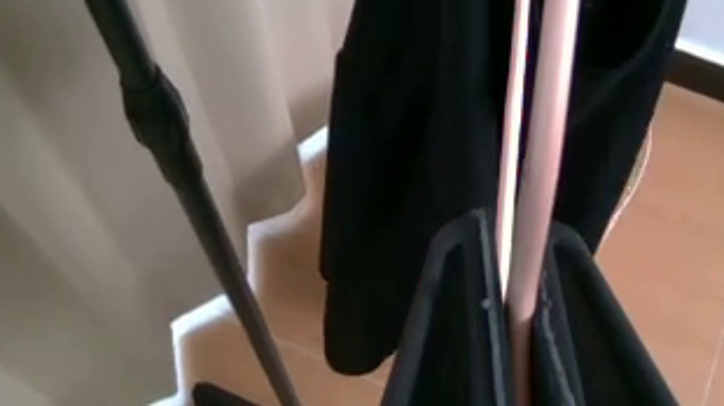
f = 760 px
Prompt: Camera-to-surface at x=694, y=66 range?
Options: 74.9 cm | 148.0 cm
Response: 148.0 cm

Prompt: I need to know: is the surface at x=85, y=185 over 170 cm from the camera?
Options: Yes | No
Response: No

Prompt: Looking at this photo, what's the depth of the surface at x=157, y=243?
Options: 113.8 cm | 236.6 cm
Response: 113.8 cm

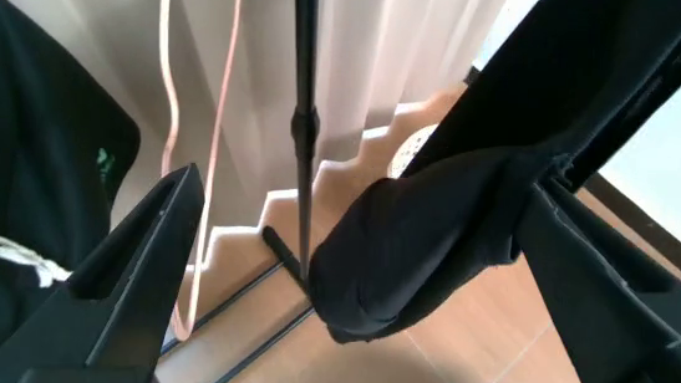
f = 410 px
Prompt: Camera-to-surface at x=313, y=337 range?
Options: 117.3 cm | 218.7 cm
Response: 117.3 cm

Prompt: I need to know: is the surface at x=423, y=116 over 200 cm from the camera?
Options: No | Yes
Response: No

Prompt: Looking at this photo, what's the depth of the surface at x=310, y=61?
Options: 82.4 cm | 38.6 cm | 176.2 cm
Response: 38.6 cm

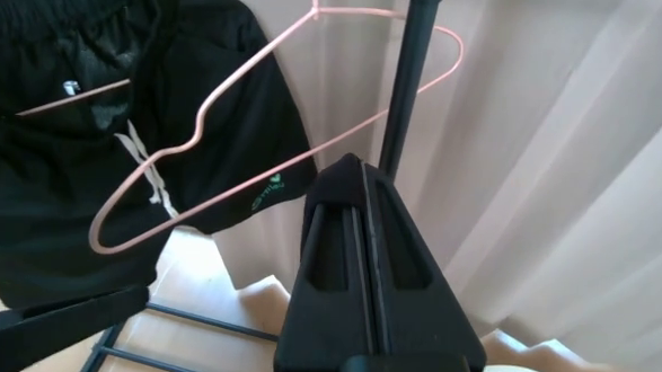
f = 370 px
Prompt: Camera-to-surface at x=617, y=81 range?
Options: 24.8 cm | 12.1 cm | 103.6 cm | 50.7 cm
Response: 50.7 cm

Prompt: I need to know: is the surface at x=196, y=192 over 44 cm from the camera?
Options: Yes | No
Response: Yes

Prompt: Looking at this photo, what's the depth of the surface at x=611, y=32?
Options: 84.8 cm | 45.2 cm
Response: 45.2 cm

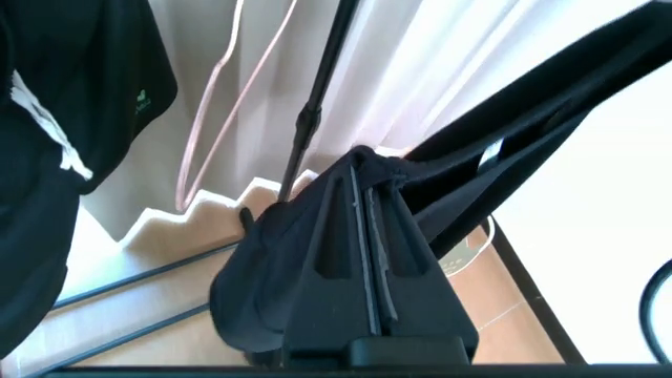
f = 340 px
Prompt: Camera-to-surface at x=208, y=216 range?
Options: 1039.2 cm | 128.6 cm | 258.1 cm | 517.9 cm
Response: 128.6 cm

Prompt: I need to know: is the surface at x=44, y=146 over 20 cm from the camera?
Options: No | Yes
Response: Yes

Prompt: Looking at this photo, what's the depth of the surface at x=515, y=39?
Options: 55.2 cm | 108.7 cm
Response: 108.7 cm

